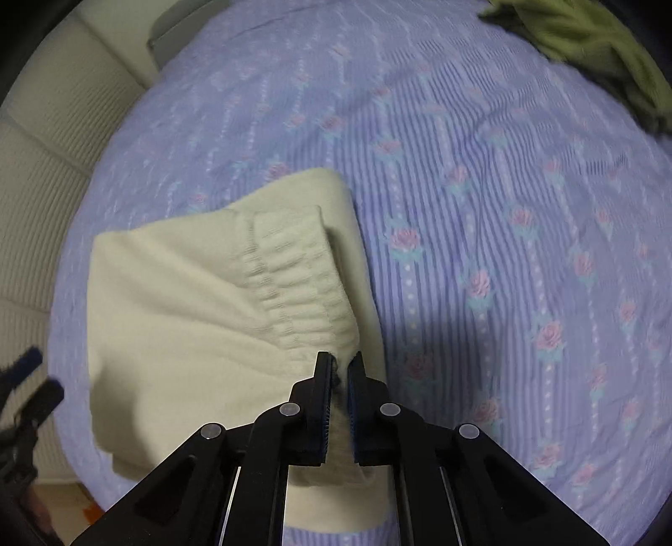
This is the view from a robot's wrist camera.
- deeper object, the surface at (482, 174) vs the surface at (225, 413): surface at (482, 174)
- the surface at (271, 191) camera distance (inches): 8
- depth difference (the surface at (467, 203) farther than the surface at (505, 331)) (inches): 1
- the surface at (189, 167) depth value (inches): 10
- depth at the surface at (470, 199) (inches): 7
